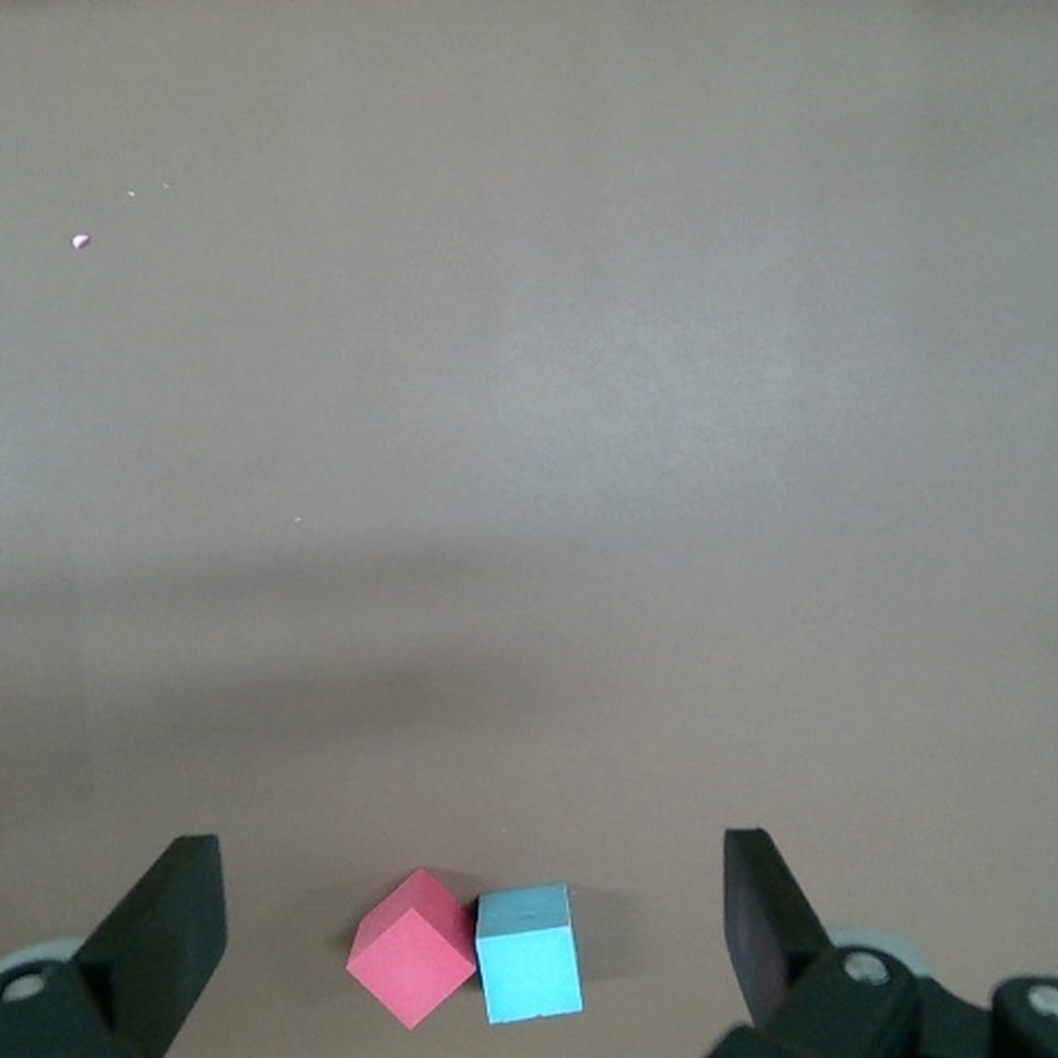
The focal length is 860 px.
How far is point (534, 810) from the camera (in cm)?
59.3
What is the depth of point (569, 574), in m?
0.581
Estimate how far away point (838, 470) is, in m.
0.579
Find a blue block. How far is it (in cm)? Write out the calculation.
Location: (530, 964)
Edge pixels: (478, 960), (574, 946)
Span in the image = √((574 - 478)² + (960 - 946)²) = 97 px
Real span ≈ 6.2 cm
Depth = focal length × real span / span in the image = 860 × 6.2 / 97 = 55.0 cm
